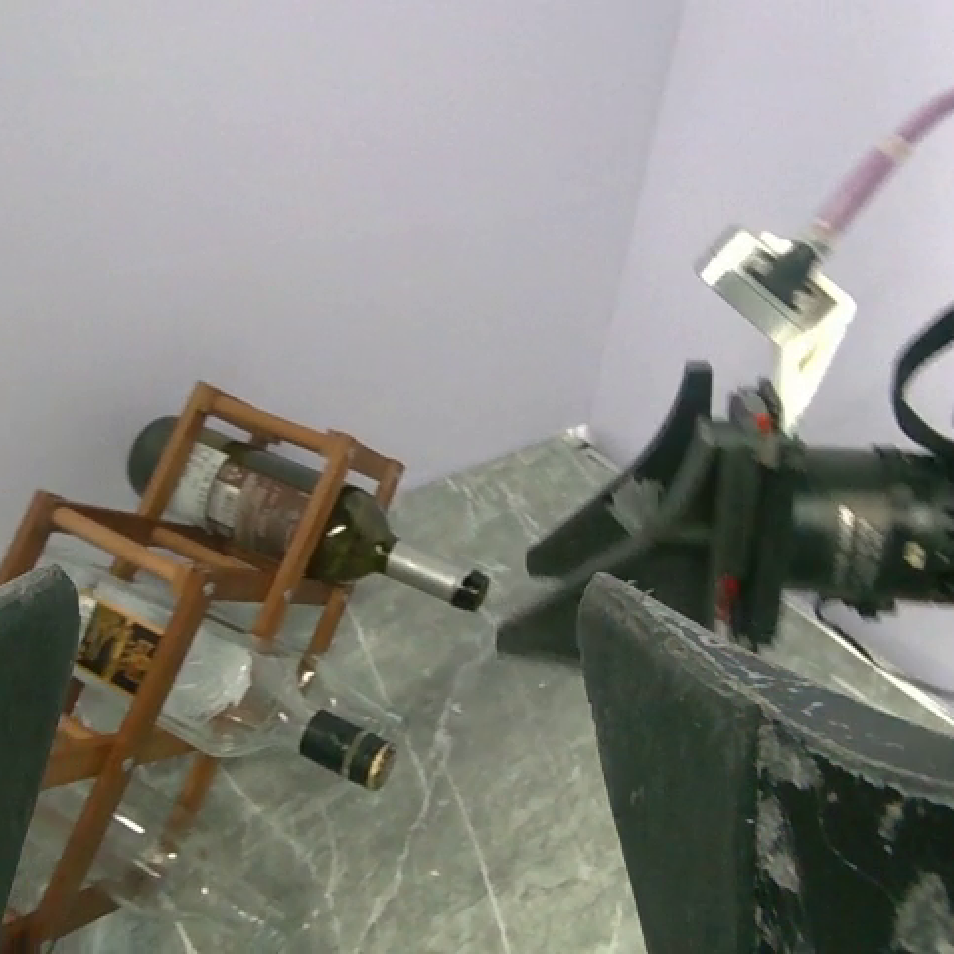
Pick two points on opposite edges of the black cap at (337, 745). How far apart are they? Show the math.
Actual span: about 5.1 cm
Edges: (307, 730), (389, 771)
Span in the image = sqrt((389 - 307)^2 + (771 - 730)^2) = 92 px
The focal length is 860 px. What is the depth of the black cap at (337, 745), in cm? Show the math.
Depth = focal length * actual span / span in the image = 860 * 5.1 / 92 = 47.7 cm
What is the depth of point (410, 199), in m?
0.736
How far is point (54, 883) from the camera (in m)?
0.455
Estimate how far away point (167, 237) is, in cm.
63.8
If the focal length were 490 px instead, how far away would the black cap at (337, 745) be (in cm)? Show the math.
Depth = focal length * actual span / span in the image = 490 * 5.1 / 92 = 27.2 cm
